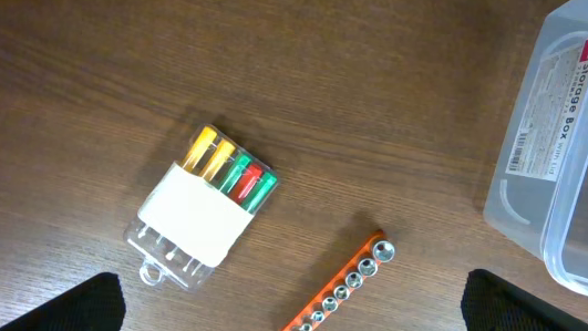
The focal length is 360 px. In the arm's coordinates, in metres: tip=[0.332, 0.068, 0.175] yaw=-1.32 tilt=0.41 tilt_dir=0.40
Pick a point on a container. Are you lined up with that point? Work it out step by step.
Container: at (568, 190)
Where the gripper would land: (310, 196)
Error right in the picture ≈ 0.129 m
Error up in the picture ≈ 0.017 m
Picture right, in the arm's axes = (cos(yaw), sin(yaw)) = (cos(-1.32), sin(-1.32)) = (0.248, -0.969)
Picture up, in the arm's axes = (-sin(yaw), cos(yaw)) = (0.969, 0.248)
Move = error right × picture right + error up × picture up = 0.129 × (0.248, -0.969) + 0.017 × (0.969, 0.248) = (0.048, -0.121) m
Goal = tip + move = (0.332, 0.068) + (0.048, -0.121) = (0.380, -0.053) m
Distance to move = √(0.048² + (-0.121)²) = 0.130 m
Lined up (within 0.02 m)? 0.130 ≥ 0.02, so no
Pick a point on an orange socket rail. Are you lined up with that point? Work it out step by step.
Orange socket rail: at (302, 319)
Where the gripper would land: (310, 196)
Error right in the picture ≈ -0.004 m
Error up in the picture ≈ -0.094 m
Picture right, in the arm's axes = (cos(yaw), sin(yaw)) = (cos(-1.32), sin(-1.32)) = (0.248, -0.969)
Picture up, in the arm's axes = (-sin(yaw), cos(yaw)) = (0.969, 0.248)
Move = error right × picture right + error up × picture up = -0.004 × (0.248, -0.969) + (-0.094) × (0.969, 0.248) = (-0.092, -0.019) m
Goal = tip + move = (0.332, 0.068) + (-0.092, -0.019) = (0.240, 0.049) m
Distance to move = √((-0.092)² + (-0.019)²) = 0.094 m
Lined up (within 0.02 m)? 0.094 ≥ 0.02, so no
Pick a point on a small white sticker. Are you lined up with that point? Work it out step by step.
Small white sticker: at (544, 134)
Where the gripper would land: (310, 196)
Error right in the picture ≈ 0.140 m
Error up in the picture ≈ 0.046 m
Picture right, in the arm's axes = (cos(yaw), sin(yaw)) = (cos(-1.32), sin(-1.32)) = (0.248, -0.969)
Picture up, in the arm's axes = (-sin(yaw), cos(yaw)) = (0.969, 0.248)
Move = error right × picture right + error up × picture up = 0.140 × (0.248, -0.969) + 0.046 × (0.969, 0.248) = (0.079, -0.124) m
Goal = tip + move = (0.332, 0.068) + (0.079, -0.124) = (0.411, -0.056) m
Distance to move = √(0.079² + (-0.124)²) = 0.147 m
Lined up (within 0.02 m)? 0.147 ≥ 0.02, so no
